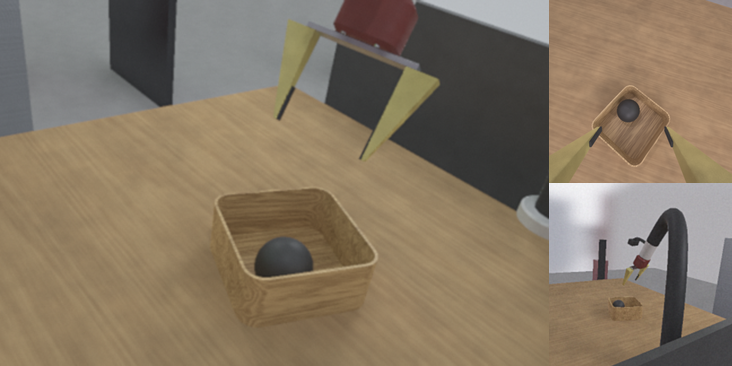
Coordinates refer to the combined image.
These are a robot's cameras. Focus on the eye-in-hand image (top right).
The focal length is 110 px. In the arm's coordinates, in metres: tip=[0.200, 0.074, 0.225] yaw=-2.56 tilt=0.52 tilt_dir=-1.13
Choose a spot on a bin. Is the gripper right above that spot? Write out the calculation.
Bin: pixel (634, 133)
Going straight down, the gripper lands at: (632, 129)
Gap right in the picture ~ 0.007 m
Gap up in the picture ~ -0.009 m
Picture right, in the arm's axes = (cos(yaw), sin(yaw)) = (cos(-2.56), sin(-2.56)) = (-0.836, -0.549)
Picture up, in the arm's axes = (-sin(yaw), cos(yaw)) = (0.549, -0.836)
Move = gap right * picture right + gap up * picture up = 0.007 * (-0.836, -0.549) + (-0.009) * (0.549, -0.836) = (-0.011, 0.004) m
Goal = tip + move = (0.200, 0.074) + (-0.011, 0.004) = (0.189, 0.078) m
Distance to move = sqrt((-0.011)**2 + 0.004**2) = 0.012 m
Lined up (within 0.02 m)? 0.012 < 0.02, so yes
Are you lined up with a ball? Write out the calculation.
Ball: pixel (628, 110)
Going straight down, the gripper lands at: (632, 129)
Gap right in the picture ~ -0.011 m
Gap up in the picture ~ 0.042 m
Picture right, in the arm's axes = (cos(yaw), sin(yaw)) = (cos(-2.56), sin(-2.56)) = (-0.836, -0.549)
Picture up, in the arm's axes = (-sin(yaw), cos(yaw)) = (0.549, -0.836)
Move = gap right * picture right + gap up * picture up = -0.011 * (-0.836, -0.549) + 0.042 * (0.549, -0.836) = (0.032, -0.029) m
Goal = tip + move = (0.200, 0.074) + (0.032, -0.029) = (0.232, 0.045) m
Distance to move = sqrt(0.032**2 + (-0.029)**2) = 0.043 m
Lined up (within 0.02 m)? 0.043 >= 0.02, so no
